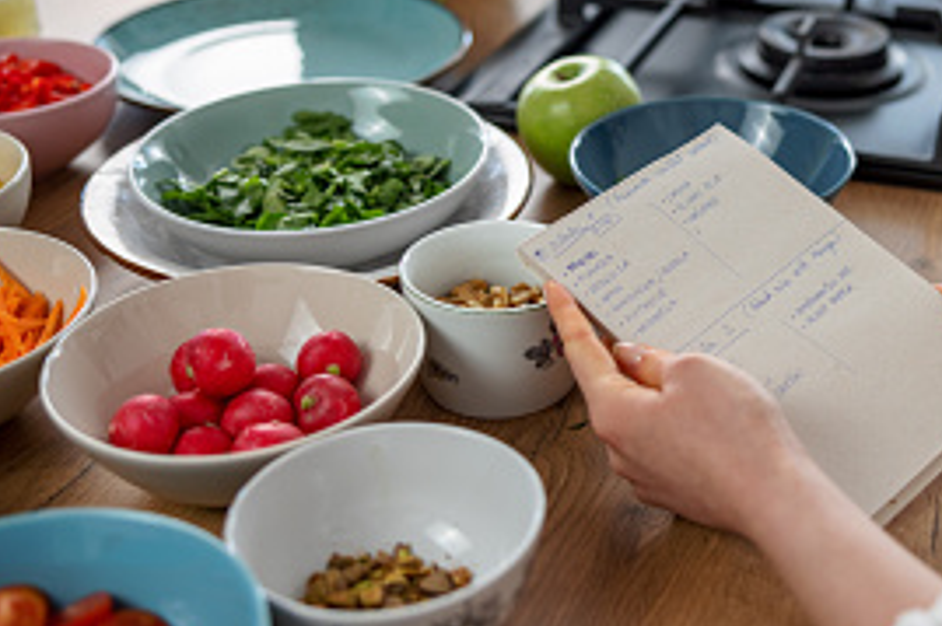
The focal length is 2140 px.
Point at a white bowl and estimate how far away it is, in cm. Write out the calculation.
Pixel: (222, 306)
Opposite edges: (47, 407), (414, 313)
Apparent size = sqrt((414 - 47)^2 + (407 - 313)^2) = 379 px
Real size: about 16.3 cm
Distance = focal length * real size / apparent size = 2140 * 16.3 / 379 = 92.0 cm
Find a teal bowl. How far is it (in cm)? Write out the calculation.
Pixel: (271, 117)
Opposite edges: (127, 180), (492, 148)
Apparent size = sqrt((492 - 127)^2 + (180 - 148)^2) = 366 px
Real size: about 18.7 cm
Distance = focal length * real size / apparent size = 2140 * 18.7 / 366 = 109.3 cm
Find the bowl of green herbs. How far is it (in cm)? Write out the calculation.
Pixel: (309, 169)
Opposite edges: (131, 187), (488, 152)
Apparent size = sqrt((488 - 131)^2 + (187 - 152)^2) = 359 px
Real size: about 17.6 cm
Distance = focal length * real size / apparent size = 2140 * 17.6 / 359 = 104.9 cm
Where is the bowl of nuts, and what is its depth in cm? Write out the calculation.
Pixel: (390, 547)
Opposite edges: (253, 575), (544, 512)
Apparent size = sqrt((544 - 253)^2 + (575 - 512)^2) = 298 px
Real size: about 11.6 cm
Distance = focal length * real size / apparent size = 2140 * 11.6 / 298 = 83.3 cm
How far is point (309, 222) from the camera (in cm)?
100.0
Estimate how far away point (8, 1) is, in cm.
119.8
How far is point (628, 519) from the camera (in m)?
0.89
